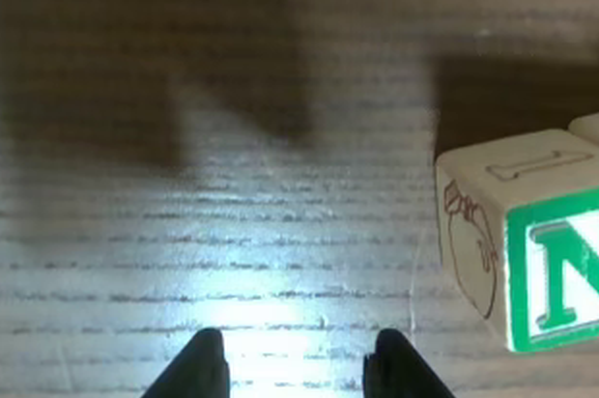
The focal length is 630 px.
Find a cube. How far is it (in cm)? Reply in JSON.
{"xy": [547, 203], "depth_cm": 10.2}
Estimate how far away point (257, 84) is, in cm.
11.9
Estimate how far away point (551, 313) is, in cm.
10.8
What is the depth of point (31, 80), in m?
0.11
